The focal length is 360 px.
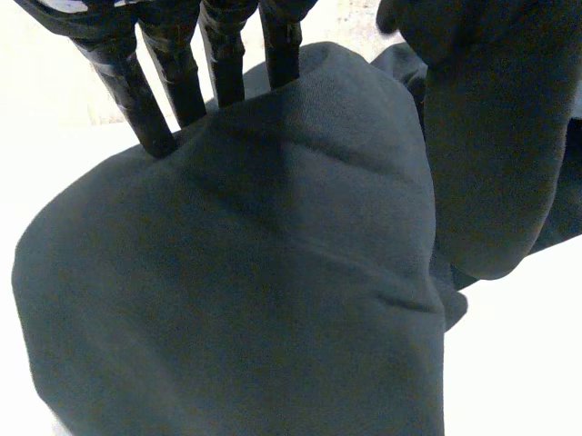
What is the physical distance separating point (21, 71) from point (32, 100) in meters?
0.050

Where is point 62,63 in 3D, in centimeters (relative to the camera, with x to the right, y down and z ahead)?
(-42.5, -29.3, 65.5)

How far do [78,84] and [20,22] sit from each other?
120mm

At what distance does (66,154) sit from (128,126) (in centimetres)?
18.2

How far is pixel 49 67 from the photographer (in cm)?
64.8

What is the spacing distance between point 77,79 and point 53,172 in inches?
10.28

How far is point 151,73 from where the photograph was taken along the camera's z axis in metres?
0.744

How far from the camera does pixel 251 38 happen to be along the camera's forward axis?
83.5cm

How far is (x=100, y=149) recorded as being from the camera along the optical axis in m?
0.612

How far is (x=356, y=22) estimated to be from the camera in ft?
3.194

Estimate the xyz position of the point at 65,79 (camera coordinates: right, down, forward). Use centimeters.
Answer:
(-42.8, -26.8, 66.7)

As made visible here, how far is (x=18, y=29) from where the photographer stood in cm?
60.4

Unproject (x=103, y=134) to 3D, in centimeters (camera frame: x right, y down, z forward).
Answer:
(-36.8, -16.8, 69.1)

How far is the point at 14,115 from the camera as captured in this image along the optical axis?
64.9 cm

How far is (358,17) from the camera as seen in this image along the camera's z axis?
969 millimetres

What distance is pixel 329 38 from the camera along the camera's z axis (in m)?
0.949
